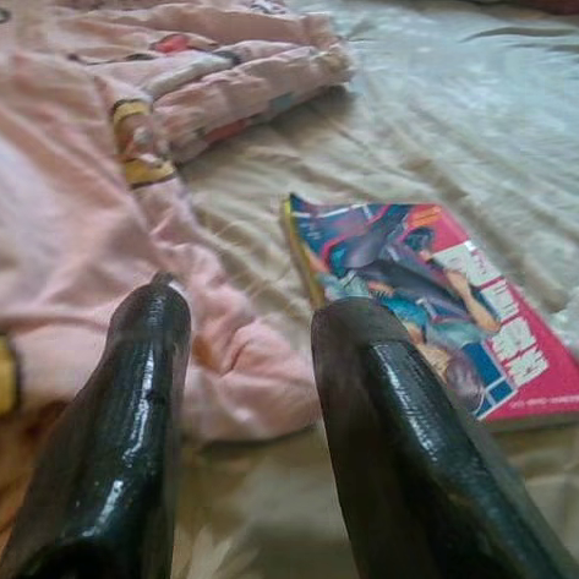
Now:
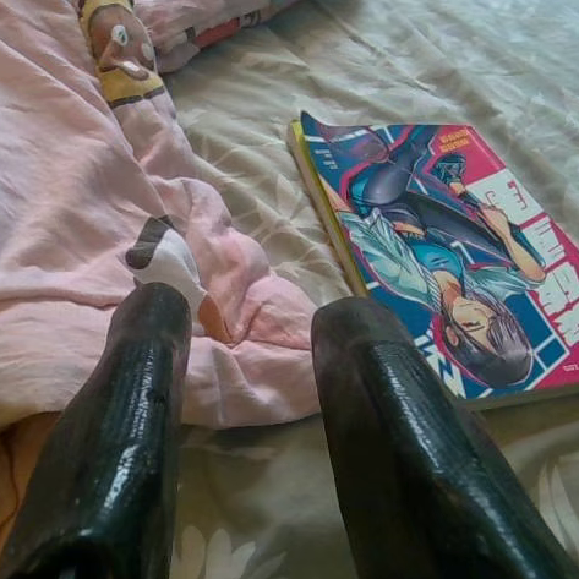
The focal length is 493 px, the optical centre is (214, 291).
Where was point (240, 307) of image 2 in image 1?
[227, 346]
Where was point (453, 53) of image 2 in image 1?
[430, 146]
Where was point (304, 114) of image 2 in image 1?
[292, 195]
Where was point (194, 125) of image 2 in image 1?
[199, 204]
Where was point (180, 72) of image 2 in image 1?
[192, 162]
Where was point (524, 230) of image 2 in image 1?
[483, 291]
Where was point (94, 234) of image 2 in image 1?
[112, 283]
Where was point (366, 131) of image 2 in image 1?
[348, 209]
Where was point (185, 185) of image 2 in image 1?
[188, 250]
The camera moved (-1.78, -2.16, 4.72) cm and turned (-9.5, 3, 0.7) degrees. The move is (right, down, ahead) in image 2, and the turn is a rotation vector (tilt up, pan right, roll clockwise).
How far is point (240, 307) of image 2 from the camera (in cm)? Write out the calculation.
Match in image 1: (227, 346)
Lens distortion: small
With the camera's turn undone = (227, 346) rotated by (9.5, -3, -0.7) degrees = (201, 264)
Parallax in y = 264 - 307 = -43 px
Pixels from centre = 264 - 291 = -27 px
Depth = (focal length * move down - pixels from centre * move ahead) / parallax = (493 * (-2.16) - (-27) * 4.72) / (-43) = (-1064.88 - (-127.44)) / (-43) = -937.44 / (-43) = 21.8 cm
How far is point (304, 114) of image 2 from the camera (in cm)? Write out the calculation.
Match in image 1: (292, 195)
Lens distortion: small
With the camera's turn undone = (292, 195) rotated by (9.5, -3, -0.7) degrees = (267, 107)
Parallax in x = 267 - 304 = -37 px
Pixels from centre = 267 - 214 = 53 px
Depth = (focal length * move right - pixels from centre * move ahead) / parallax = (493 * (-1.78) - 53 * 4.72) / (-37) = (-877.54 - 250.16) / (-37) = -1127.7 / (-37) = 30.5 cm
